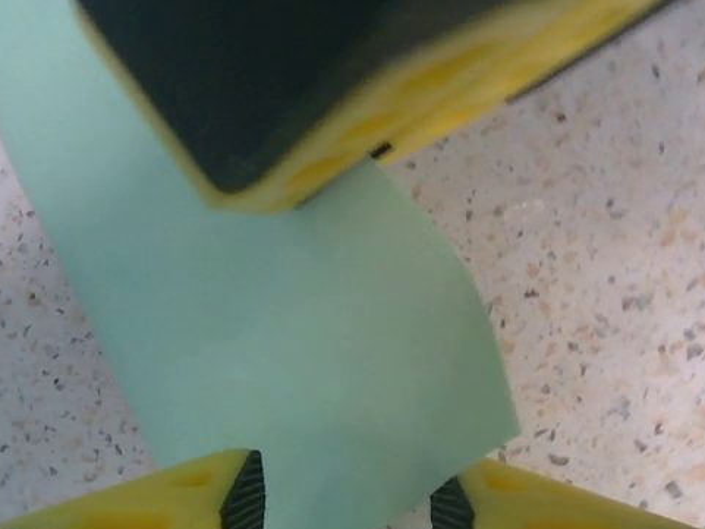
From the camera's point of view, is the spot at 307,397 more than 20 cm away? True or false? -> false
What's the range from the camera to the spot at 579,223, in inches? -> Depth: 5.0 in.
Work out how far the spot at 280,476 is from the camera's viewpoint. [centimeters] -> 13.4 cm or so.
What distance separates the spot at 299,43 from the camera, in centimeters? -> It's roughly 3.9 cm from the lens.
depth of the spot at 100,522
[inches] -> Close to 2.7 in.
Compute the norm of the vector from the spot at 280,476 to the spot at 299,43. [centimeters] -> About 11.6 cm, straight-line.
